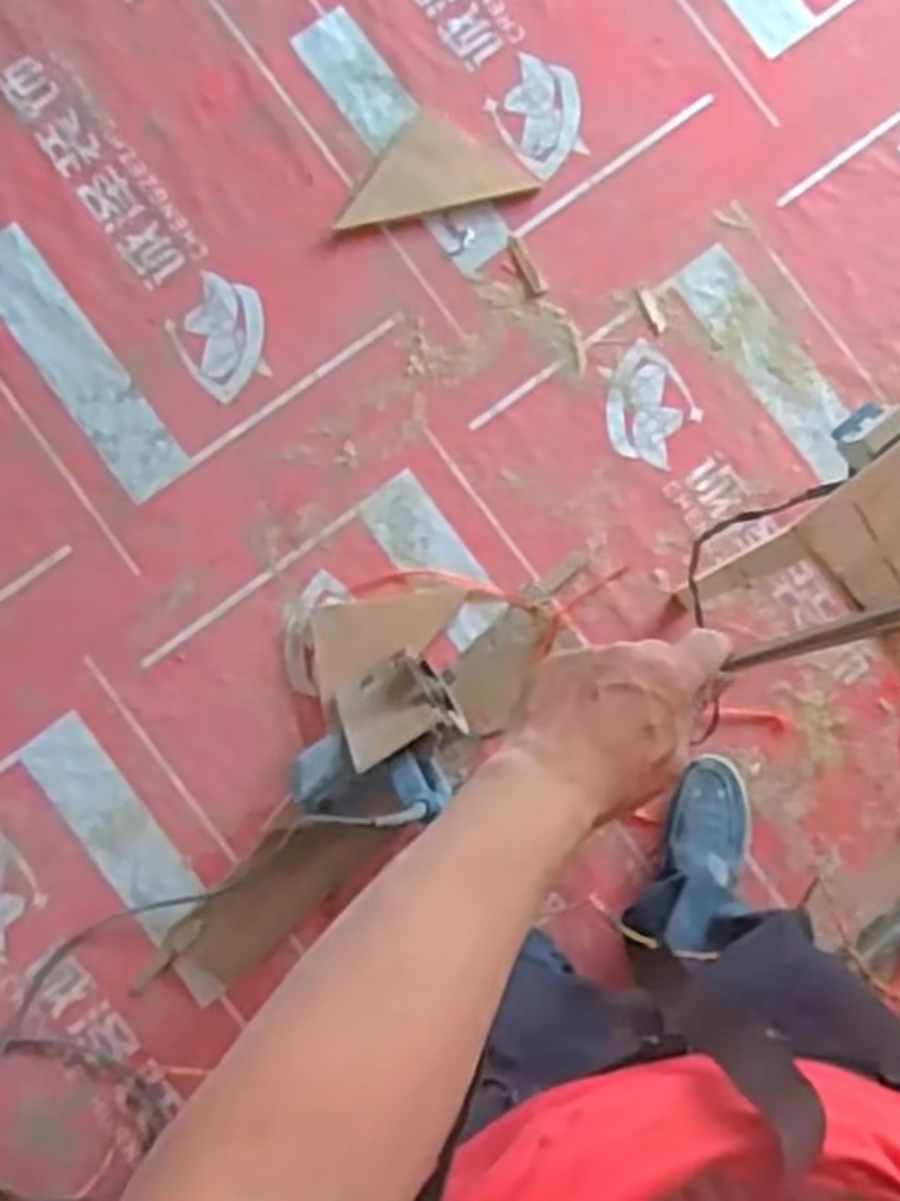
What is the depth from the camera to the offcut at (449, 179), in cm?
143.6
